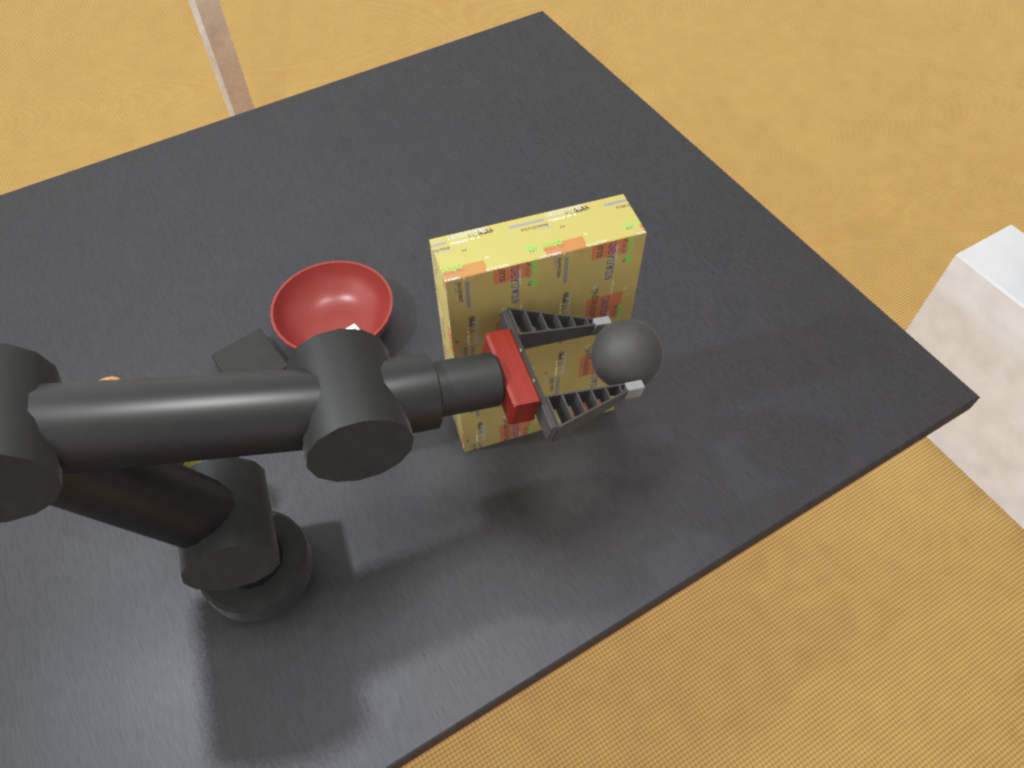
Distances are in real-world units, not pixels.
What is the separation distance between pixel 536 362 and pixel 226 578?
1.192 feet

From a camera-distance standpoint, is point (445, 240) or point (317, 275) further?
point (317, 275)

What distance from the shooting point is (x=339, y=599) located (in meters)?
0.810

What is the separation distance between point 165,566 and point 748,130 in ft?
7.834

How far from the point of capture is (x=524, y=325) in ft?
2.367

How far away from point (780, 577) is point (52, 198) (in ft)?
5.181

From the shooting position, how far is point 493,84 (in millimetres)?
1311

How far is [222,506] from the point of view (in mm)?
685

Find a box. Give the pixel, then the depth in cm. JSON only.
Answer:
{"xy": [541, 278], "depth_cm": 70.2}

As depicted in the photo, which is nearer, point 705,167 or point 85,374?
point 85,374

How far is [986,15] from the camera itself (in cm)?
301.3

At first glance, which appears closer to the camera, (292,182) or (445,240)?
(445,240)

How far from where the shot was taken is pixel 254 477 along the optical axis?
2.406 ft

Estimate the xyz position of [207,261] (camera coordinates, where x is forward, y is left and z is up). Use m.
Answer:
(1.084, 0.424, 0.171)

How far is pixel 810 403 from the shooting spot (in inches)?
37.14

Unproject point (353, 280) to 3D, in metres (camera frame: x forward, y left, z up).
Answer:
(1.027, 0.209, 0.137)

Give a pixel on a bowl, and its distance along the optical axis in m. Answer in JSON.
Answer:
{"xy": [331, 301], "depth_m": 1.031}

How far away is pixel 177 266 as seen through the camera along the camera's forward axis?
3.541ft

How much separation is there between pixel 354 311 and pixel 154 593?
0.414 m
